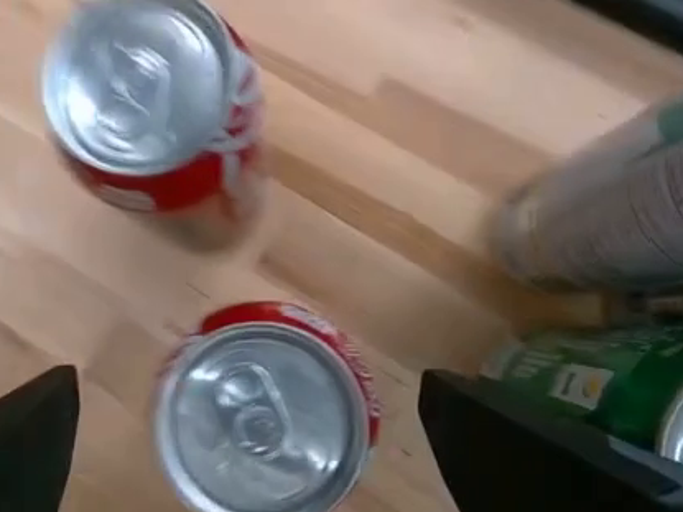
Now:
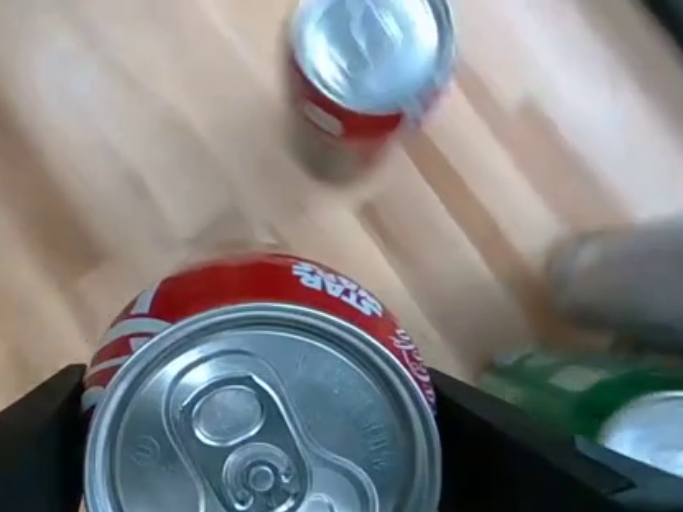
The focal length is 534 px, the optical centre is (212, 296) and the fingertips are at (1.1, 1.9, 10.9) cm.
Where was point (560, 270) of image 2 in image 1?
[504, 242]
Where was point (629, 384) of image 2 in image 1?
[658, 369]
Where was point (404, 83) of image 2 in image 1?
[195, 118]
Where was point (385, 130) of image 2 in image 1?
[213, 182]
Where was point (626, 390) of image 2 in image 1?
[662, 380]
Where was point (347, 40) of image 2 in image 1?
[108, 96]
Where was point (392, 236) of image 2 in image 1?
[305, 279]
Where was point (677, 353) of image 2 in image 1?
[680, 294]
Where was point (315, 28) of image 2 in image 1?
[67, 97]
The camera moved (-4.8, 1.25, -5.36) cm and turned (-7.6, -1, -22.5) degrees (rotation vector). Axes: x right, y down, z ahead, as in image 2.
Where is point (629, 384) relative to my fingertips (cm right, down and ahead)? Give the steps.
Same point in image 1: (658, 369)
Lens distortion: small
Corrected for the turn = (658, 369) rotated by (7.6, 1, 22.5) degrees = (612, 464)
Shift in y = 464 - 384 = 80 px
Pixels from centre = 464 - 296 = 168 px
Depth = (focal length × move down - pixels from centre × move ahead) / shift = (534 × 1.25 - 168 × (-5.36)) / 80 = (667.5 - (-900.48)) / 80 = 1567.98 / 80 = 19.6 cm
Right of the camera ≈ 15.5 cm
Down from the camera ≈ 3.3 cm
From the fingertips = (right, down, depth) - fingertips = (15.5, 3.3, 19.6) - (1.1, 1.9, 10.9) = (14.4, 1.4, 8.7) cm
Would the fingertips close on that exact spot? no
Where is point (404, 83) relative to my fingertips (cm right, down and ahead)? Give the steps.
Same point in image 1: (195, 118)
Lens distortion: small
Corrected for the turn = (195, 118) rotated by (7.6, 1, 22.5) degrees = (291, 46)
Shift in x = 291 - 404 = -113 px
Pixels from centre = 291 - 212 = 79 px
Depth = (focal length × move right - pixels from centre × move ahead) / shift = (534 × (-4.8) - 79 × (-5.36)) / (-113) = (-2563.2 - (-423.44)) / (-113) = -2139.76 / (-113) = 18.9 cm
Right of the camera = (x - centre x) × depth / focal length = (404 - 212) × 18.9 / 534 = 6.8 cm
Down from the camera = (y - centre y) × depth / focal length = (83 - 296) × 18.9 / 534 = -7.5 cm
From the fingertips = (right, down, depth) - fingertips = (6.8, -7.5, 18.9) - (1.1, 1.9, 10.9) = (5.7, -9.4, 8.0) cm
Would the fingertips close on that exact spot? no
